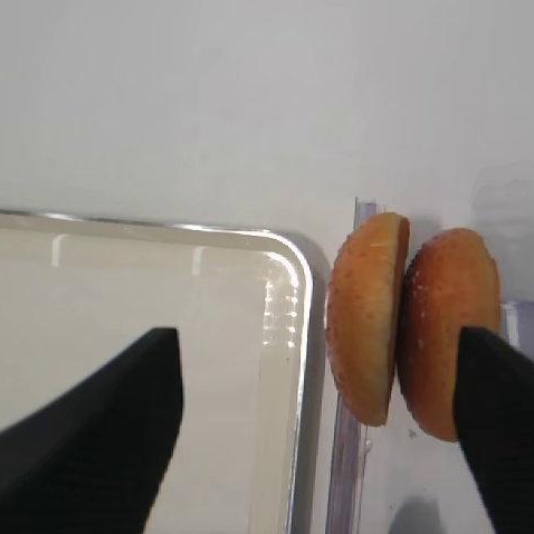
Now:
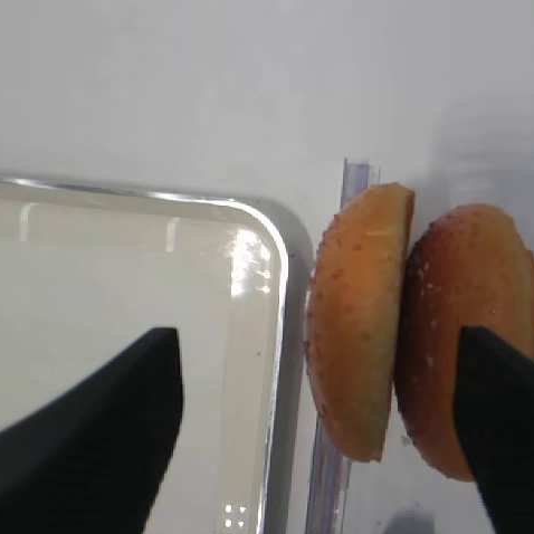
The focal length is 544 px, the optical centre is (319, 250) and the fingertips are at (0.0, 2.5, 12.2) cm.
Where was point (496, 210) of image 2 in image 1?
[471, 232]
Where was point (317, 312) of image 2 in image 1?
[334, 303]
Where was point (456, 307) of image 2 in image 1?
[438, 300]
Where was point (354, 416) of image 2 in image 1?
[362, 378]
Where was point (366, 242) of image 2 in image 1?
[369, 251]
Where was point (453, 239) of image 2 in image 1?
[436, 252]
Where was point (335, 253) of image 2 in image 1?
[347, 259]
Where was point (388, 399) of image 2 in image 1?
[388, 371]
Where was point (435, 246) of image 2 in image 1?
[423, 258]
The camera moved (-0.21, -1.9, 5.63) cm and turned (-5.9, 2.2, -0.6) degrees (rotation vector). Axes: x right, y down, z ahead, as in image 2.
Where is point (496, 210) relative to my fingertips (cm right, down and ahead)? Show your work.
In image 1: (471, 232)
Lens distortion: small
With the camera's turn undone = (471, 232) rotated by (5.9, -2.2, 0.6) degrees = (450, 177)
Shift in x = 450 - 496 = -46 px
Pixels from centre = 450 - 319 = 131 px
Depth = (focal length * move right - pixels from centre * move ahead) / shift = (544 * (-0.21) - 131 * 5.63) / (-46) = (-114.24 - 737.53) / (-46) = -851.77 / (-46) = 18.5 cm
Right of the camera = (x - centre x) * depth / focal length = (496 - 319) * 18.5 / 544 = 6.0 cm
Down from the camera = (y - centre y) * depth / focal length = (210 - 250) * 18.5 / 544 = -1.4 cm
Offset = (right, down, depth) - fingertips = (6.0, -1.4, 18.5) - (0.0, 2.5, 12.2) = (6.0, -3.9, 6.3) cm
Between the fingers? no
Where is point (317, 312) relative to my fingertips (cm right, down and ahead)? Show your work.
In image 1: (334, 303)
Lens distortion: small
With the camera's turn undone = (334, 303) rotated by (5.9, -2.2, 0.6) degrees = (313, 247)
Shift in y = 247 - 312 = -65 px
Pixels from centre = 247 - 250 = -3 px
Depth = (focal length * move down - pixels from centre * move ahead) / shift = (544 * (-1.9) - (-3) * 5.63) / (-65) = (-1033.6 - (-16.89)) / (-65) = -1016.71 / (-65) = 15.6 cm
Right of the camera = (x - centre x) * depth / focal length = (317 - 319) * 15.6 / 544 = -0.1 cm
Down from the camera = (y - centre y) * depth / focal length = (312 - 250) * 15.6 / 544 = 1.8 cm
Offset = (right, down, depth) - fingertips = (-0.1, 1.8, 15.6) - (0.0, 2.5, 12.2) = (-0.1, -0.7, 3.4) cm
Between the fingers? no
